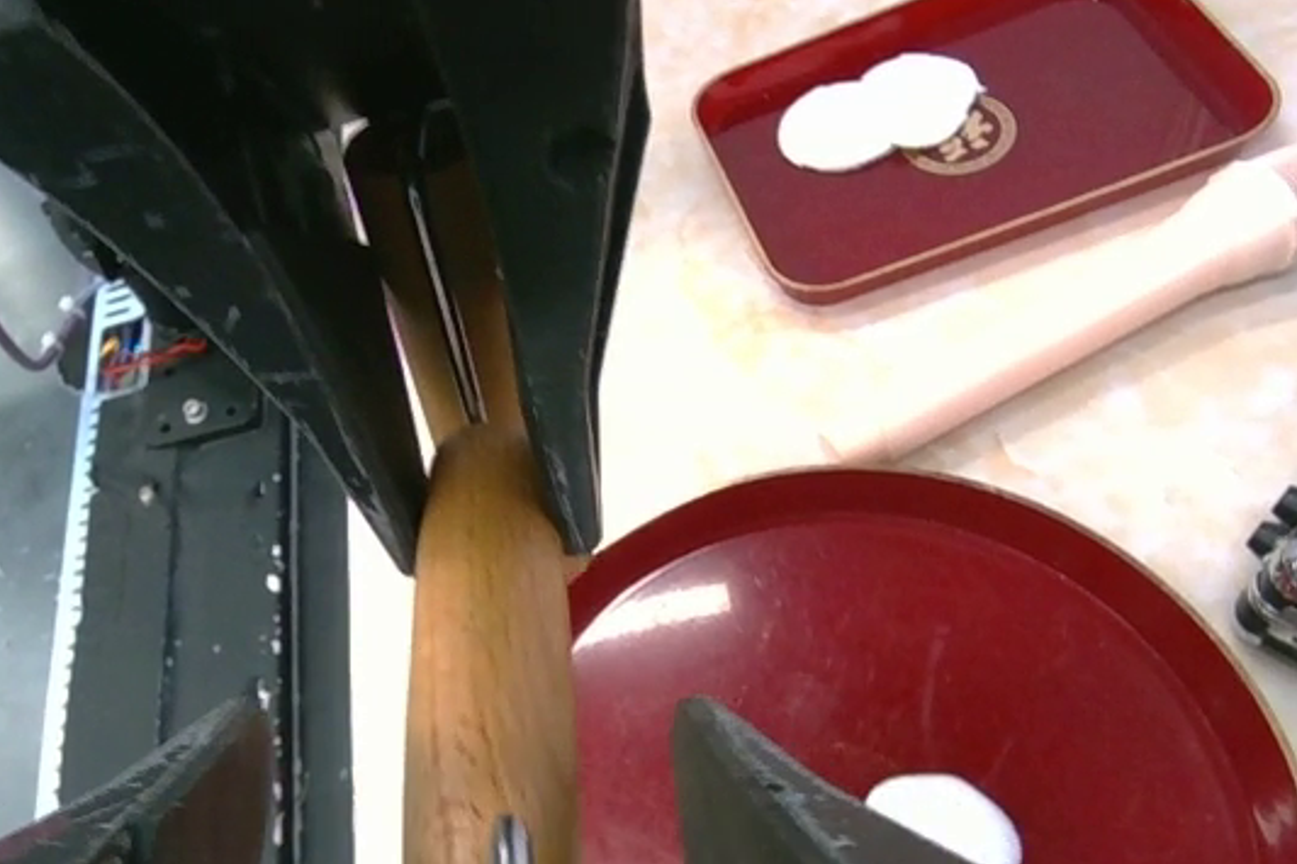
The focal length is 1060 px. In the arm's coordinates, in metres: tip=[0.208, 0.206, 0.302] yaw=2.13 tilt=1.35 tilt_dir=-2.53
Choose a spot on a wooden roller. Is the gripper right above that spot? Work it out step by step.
Wooden roller: at (487, 699)
Spot straight below the gripper: (471, 724)
Offset right in the image ≈ 0.004 m
Offset up in the image ≈ 0.001 m
Image right, in the arm's axes = (cos(yaw), sin(yaw)) = (cos(2.13), sin(2.13)) = (-0.531, 0.848)
Image up, in the arm's axes = (-sin(yaw), cos(yaw)) = (-0.848, -0.531)
Move = offset right × image right + offset up × image up = 0.004 × (-0.531, 0.848) + 0.001 × (-0.848, -0.531) = (-0.003, 0.003) m
New position = tip + move = (0.208, 0.206) + (-0.003, 0.003) = (0.205, 0.209) m
Distance to move = √((-0.003)² + 0.003²) = 0.004 m
Lined up (within 0.02 m)? 0.004 < 0.02, so yes
